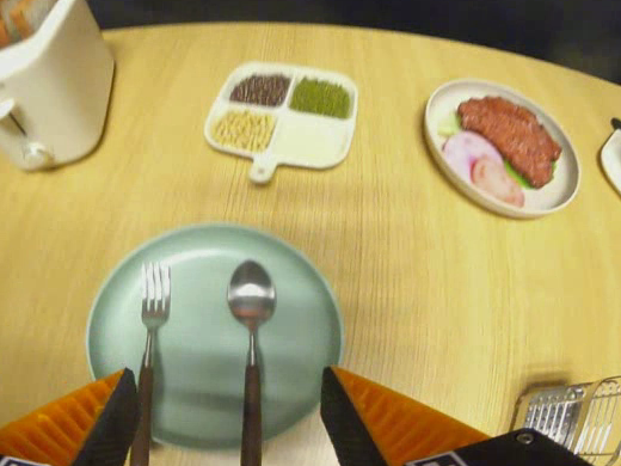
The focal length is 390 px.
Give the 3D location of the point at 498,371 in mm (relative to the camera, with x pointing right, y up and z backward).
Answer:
(181, -145, -314)

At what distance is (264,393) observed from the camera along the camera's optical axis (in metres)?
0.288

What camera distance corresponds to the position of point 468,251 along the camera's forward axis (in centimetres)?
36.8

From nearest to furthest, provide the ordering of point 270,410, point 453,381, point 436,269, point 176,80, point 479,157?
point 270,410 → point 453,381 → point 436,269 → point 479,157 → point 176,80

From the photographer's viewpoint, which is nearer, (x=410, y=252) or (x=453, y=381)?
(x=453, y=381)

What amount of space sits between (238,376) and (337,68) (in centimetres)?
45.2

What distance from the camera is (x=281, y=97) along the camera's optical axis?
0.447m

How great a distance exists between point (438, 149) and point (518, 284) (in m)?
0.180

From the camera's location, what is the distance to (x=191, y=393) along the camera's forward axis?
282mm

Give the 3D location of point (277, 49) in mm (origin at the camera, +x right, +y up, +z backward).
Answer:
(-37, 308, -517)

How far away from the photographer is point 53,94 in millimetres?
285

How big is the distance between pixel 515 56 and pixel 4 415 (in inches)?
35.43

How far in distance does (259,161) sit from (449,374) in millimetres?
297

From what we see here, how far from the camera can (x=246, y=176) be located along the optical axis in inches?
15.79

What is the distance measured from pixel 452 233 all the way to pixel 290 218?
163 millimetres

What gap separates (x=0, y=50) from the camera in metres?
0.251

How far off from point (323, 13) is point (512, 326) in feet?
1.850

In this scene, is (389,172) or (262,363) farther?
(389,172)

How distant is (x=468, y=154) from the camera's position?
405mm

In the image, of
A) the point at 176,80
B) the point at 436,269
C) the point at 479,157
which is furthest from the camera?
the point at 176,80

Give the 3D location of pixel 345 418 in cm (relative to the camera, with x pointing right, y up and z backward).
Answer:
(1.5, -7.2, -12.0)

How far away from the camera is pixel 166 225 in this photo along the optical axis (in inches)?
14.49

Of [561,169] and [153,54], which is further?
[153,54]
